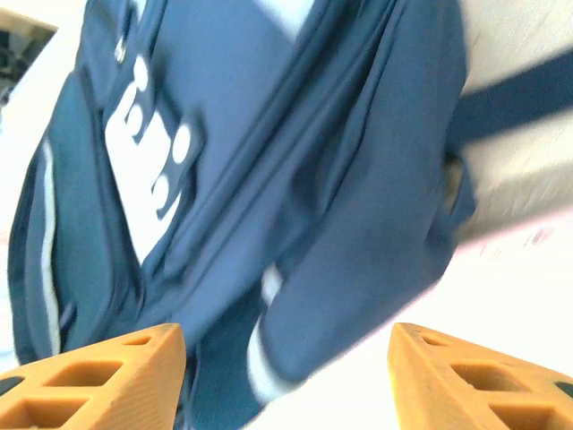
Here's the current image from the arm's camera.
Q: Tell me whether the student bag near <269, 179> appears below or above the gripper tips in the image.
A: Above.
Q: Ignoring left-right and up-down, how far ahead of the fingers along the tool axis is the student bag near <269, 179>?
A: 0.069 meters.
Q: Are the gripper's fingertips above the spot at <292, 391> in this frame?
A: Yes.
